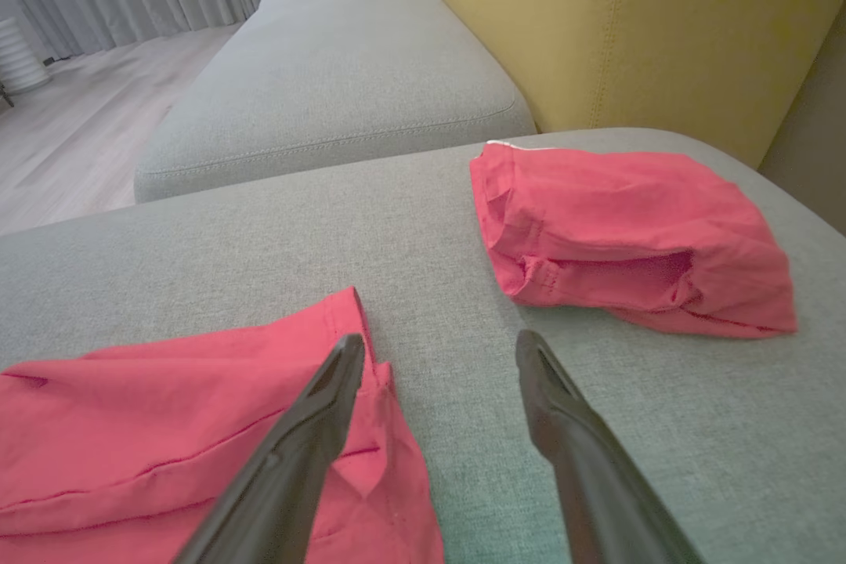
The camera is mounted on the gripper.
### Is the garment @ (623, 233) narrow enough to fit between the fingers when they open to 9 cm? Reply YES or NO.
NO

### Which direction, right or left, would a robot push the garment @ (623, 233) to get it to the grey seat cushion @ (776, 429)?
right

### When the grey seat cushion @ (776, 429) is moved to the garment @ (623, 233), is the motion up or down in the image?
up

